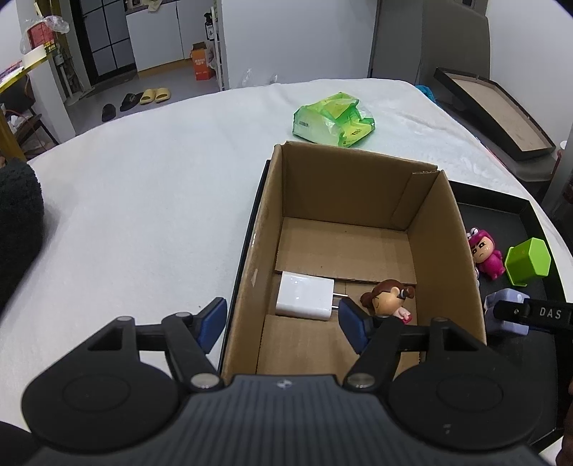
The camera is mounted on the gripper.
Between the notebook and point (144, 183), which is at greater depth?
This photo doesn't show any notebook.
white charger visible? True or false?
true
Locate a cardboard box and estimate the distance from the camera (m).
(448, 251), 0.18 meters
